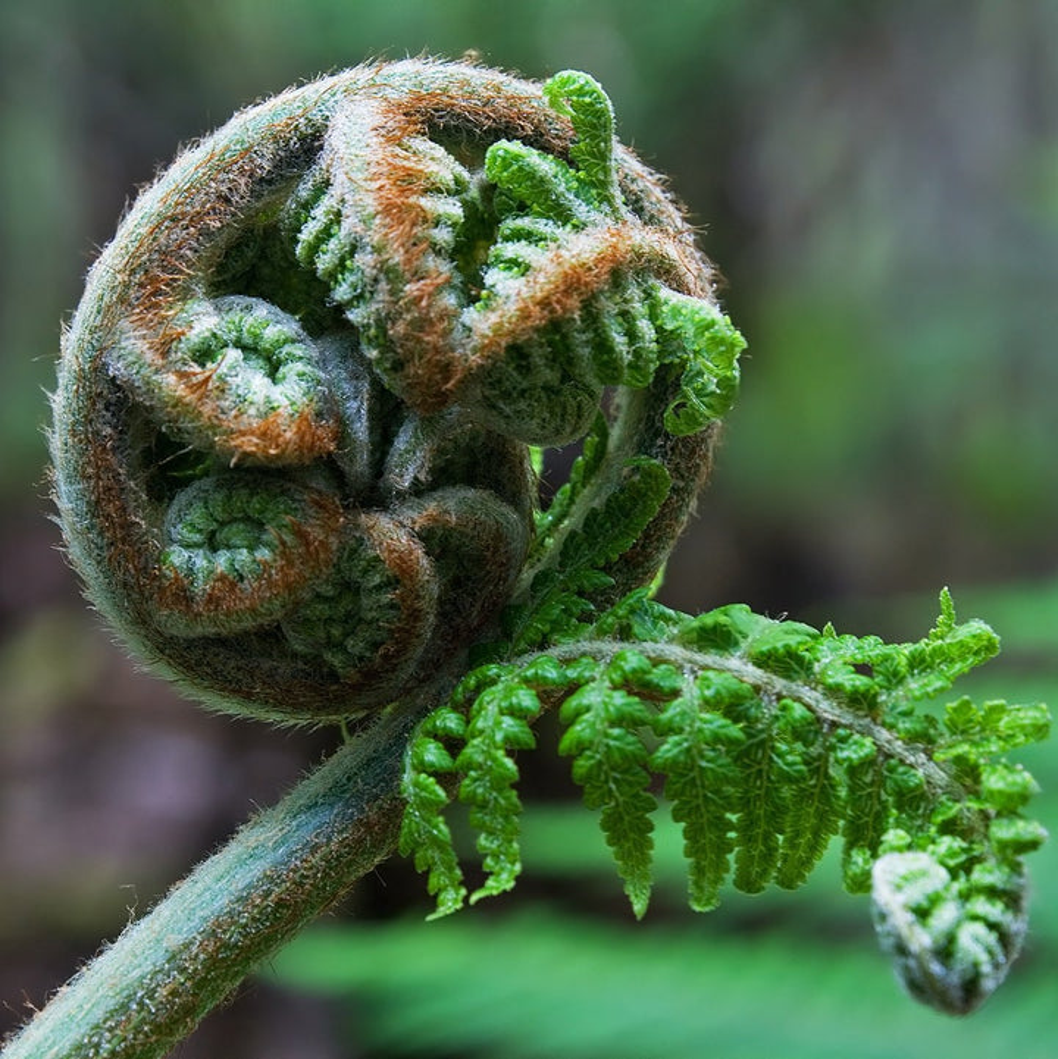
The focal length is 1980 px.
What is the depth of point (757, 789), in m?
0.162
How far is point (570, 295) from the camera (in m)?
0.162
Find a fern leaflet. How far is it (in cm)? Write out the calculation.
Pixel: (767, 770)
Endpoints: (450, 704), (1045, 836)
Size in the image = √((1045 − 450)² + (836 − 704)²) = 609 px
Actual size ≈ 5.0 cm
Distance = focal length × actual size ÷ size in the image = 1980 × 5.0 ÷ 609 = 16.3 cm
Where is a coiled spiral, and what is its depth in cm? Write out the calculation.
Pixel: (369, 378)
Endpoints: (110, 619), (622, 149)
Size in the image = √((622 − 110)² + (619 − 149)²) = 695 px
Actual size ≈ 6.0 cm
Distance = focal length × actual size ÷ size in the image = 1980 × 6.0 ÷ 695 = 17.1 cm
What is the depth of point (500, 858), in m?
0.159
